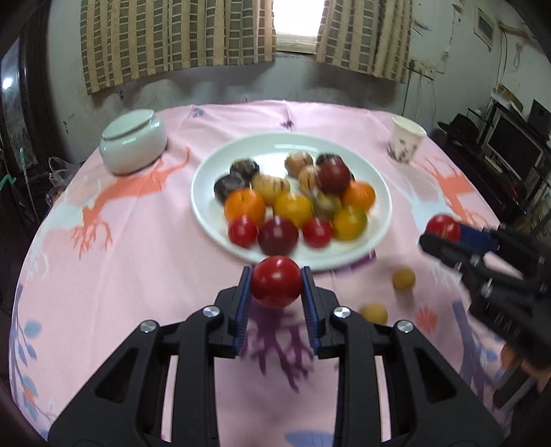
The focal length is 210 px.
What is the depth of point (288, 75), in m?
0.806
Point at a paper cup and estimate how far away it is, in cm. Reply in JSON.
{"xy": [408, 134], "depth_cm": 29.6}
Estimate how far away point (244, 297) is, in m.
0.090
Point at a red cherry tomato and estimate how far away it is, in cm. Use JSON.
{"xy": [276, 281], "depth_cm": 10.1}
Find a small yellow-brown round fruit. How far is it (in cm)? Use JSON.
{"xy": [374, 312], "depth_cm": 15.9}
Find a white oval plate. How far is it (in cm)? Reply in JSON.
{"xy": [268, 149], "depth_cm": 33.2}
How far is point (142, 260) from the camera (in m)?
0.201
